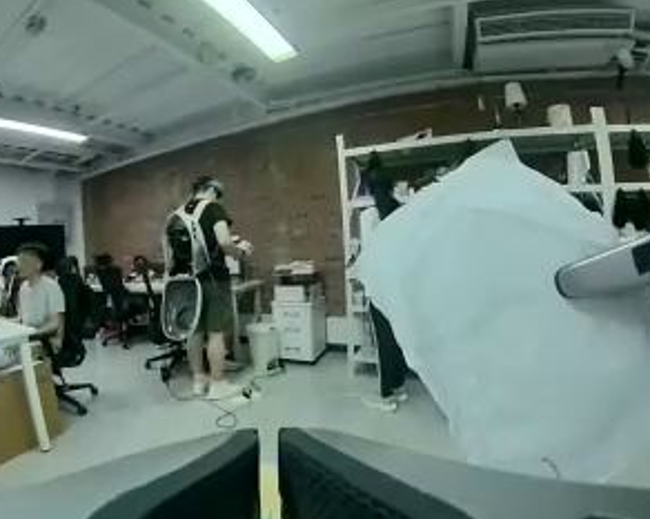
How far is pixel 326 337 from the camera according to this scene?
135.43 inches

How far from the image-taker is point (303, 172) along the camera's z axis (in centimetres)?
349.3

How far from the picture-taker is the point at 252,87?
3.14 metres

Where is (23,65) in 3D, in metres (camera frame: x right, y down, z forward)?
(-2.450, -1.710, 1.921)

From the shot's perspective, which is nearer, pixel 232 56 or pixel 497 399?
pixel 497 399

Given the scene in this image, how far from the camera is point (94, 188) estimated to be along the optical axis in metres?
4.41

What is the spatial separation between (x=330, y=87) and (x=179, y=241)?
233.8 centimetres

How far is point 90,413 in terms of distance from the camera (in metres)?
1.86

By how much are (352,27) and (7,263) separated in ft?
11.89

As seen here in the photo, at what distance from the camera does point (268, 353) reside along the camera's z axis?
2881 mm

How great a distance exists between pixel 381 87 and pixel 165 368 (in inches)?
131.83

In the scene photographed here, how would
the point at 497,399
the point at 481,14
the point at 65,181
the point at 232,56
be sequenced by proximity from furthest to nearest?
the point at 65,181 > the point at 232,56 > the point at 481,14 > the point at 497,399

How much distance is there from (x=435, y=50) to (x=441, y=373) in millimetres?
3434

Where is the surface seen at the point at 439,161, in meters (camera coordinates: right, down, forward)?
(1.042, -0.875, 2.994)

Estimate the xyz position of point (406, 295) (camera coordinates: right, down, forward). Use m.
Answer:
(0.071, 0.030, 0.293)

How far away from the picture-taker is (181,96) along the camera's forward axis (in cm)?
324.8

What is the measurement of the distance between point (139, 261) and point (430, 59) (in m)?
3.38

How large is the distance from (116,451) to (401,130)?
11.422ft

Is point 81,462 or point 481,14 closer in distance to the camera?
point 81,462

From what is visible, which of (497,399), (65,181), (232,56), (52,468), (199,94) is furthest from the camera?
(65,181)

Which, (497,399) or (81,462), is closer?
(497,399)

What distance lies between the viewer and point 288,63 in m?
2.95

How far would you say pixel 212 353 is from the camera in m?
2.31
